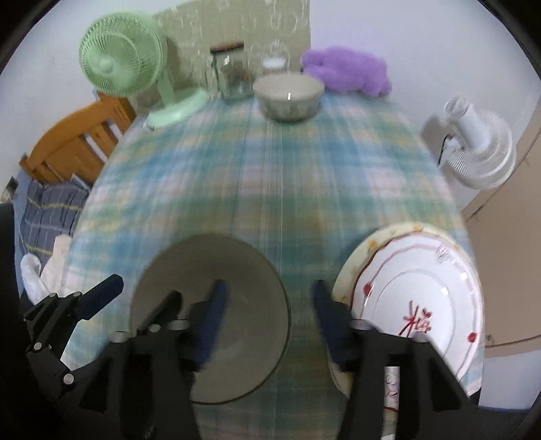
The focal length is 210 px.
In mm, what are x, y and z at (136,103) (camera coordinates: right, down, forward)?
(-424, -410, 474)

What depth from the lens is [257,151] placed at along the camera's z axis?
313mm

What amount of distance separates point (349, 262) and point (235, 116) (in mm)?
352

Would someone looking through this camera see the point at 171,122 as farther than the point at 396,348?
Yes

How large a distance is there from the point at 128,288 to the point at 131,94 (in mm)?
391

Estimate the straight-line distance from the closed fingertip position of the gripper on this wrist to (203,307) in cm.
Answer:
5.3

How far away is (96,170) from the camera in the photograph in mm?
678

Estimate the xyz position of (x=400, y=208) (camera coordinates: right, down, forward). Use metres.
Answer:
(0.183, -0.032, 0.247)

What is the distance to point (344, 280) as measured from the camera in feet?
0.57

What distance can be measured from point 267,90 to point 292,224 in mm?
267

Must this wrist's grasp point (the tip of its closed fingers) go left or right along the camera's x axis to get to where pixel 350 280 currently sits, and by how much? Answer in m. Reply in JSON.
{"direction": "right", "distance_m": 0.072}

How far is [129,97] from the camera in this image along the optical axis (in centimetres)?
44.5

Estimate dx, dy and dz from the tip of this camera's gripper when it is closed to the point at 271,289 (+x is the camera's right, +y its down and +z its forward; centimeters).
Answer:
(0.1, 0.2, 0.8)

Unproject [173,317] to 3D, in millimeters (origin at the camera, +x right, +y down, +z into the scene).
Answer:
(-59, 53, 112)

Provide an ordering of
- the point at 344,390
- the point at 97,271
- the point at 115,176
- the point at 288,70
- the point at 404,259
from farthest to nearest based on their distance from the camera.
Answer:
the point at 288,70 > the point at 115,176 > the point at 97,271 > the point at 404,259 > the point at 344,390

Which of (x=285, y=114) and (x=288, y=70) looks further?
(x=288, y=70)

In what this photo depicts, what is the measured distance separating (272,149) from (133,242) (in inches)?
10.11

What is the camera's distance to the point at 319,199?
263 millimetres

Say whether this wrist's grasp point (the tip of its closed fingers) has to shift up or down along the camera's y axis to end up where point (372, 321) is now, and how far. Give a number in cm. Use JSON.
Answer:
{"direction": "down", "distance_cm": 4.8}

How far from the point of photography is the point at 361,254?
18.4cm

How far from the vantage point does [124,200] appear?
0.979 feet

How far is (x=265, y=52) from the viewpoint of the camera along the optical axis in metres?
0.39

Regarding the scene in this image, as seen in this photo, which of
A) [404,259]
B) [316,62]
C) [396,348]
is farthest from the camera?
[316,62]

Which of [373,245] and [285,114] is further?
[285,114]

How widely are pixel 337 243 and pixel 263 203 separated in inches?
4.19

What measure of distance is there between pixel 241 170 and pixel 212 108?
23.4 centimetres

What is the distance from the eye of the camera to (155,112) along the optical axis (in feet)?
1.32
